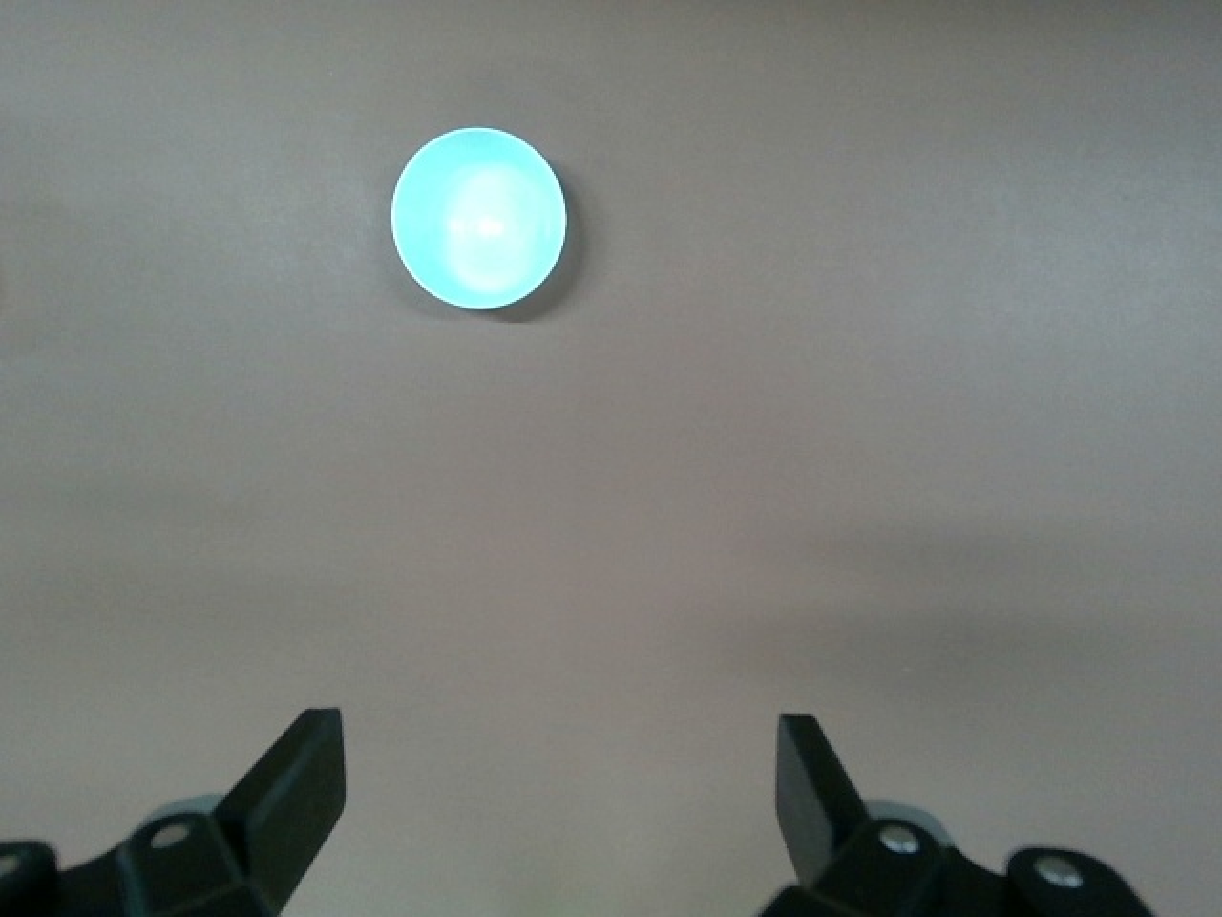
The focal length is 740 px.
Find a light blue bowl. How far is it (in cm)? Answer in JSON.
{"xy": [478, 216], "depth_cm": 53.5}
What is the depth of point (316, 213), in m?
0.545
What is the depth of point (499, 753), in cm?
60.7
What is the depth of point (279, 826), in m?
0.122
